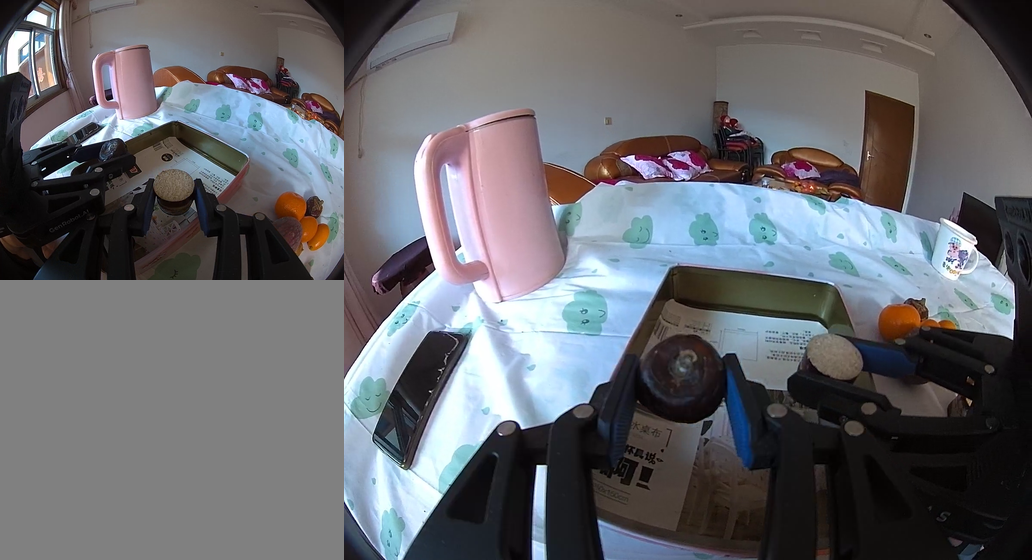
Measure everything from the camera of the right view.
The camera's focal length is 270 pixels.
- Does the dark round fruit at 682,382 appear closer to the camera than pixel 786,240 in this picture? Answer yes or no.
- Yes.
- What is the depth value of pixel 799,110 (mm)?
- The depth is 3155 mm.
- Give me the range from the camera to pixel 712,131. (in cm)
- It's about 393.5 cm away.
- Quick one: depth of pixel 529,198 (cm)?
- Depth: 25.1 cm.
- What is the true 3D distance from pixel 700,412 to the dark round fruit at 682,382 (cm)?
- approx 1.5 cm
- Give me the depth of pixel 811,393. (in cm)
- That's 11.0 cm.
